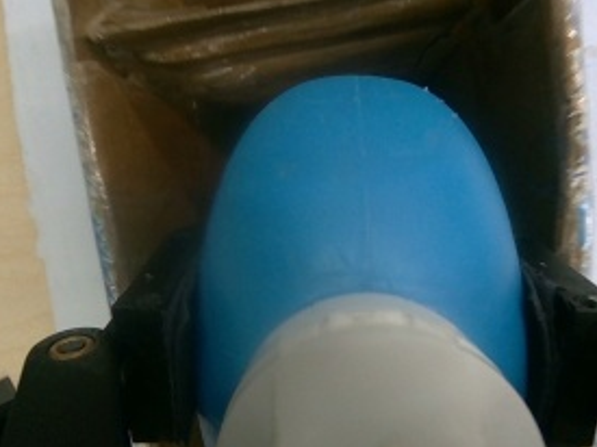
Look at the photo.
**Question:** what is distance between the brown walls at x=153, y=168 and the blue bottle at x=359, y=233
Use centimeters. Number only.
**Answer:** 7.7

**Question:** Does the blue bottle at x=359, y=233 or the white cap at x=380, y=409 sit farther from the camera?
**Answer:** blue bottle

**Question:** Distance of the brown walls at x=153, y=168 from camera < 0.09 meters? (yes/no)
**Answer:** no

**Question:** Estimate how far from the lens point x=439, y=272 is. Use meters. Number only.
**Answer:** 0.074

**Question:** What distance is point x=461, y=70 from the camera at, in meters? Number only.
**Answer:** 0.147

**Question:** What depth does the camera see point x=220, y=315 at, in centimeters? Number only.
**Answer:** 7.9

